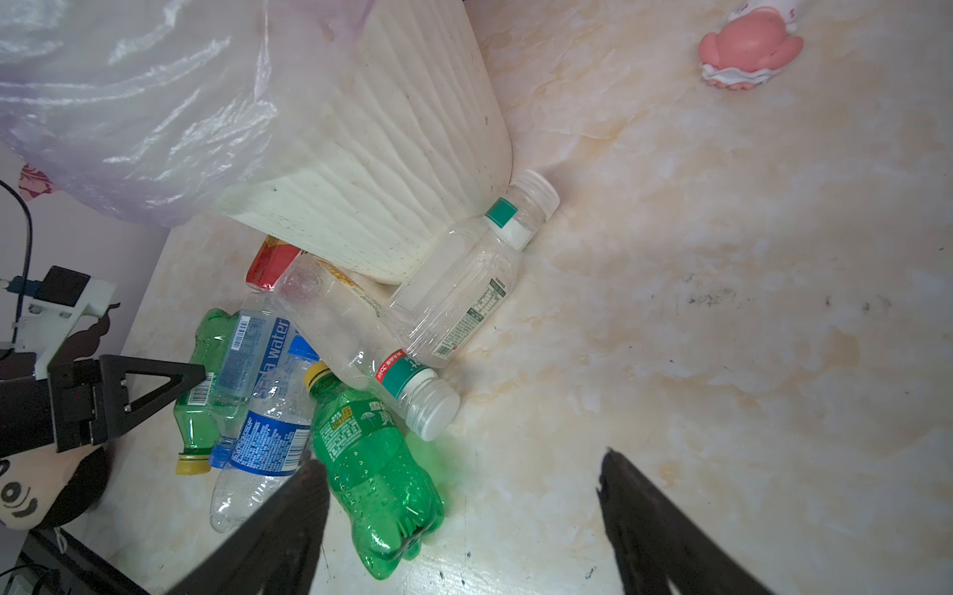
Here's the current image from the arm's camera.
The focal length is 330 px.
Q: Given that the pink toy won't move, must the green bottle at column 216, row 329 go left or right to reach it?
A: Right
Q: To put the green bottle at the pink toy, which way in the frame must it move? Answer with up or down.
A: Up
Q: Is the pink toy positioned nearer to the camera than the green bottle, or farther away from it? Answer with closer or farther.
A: Closer
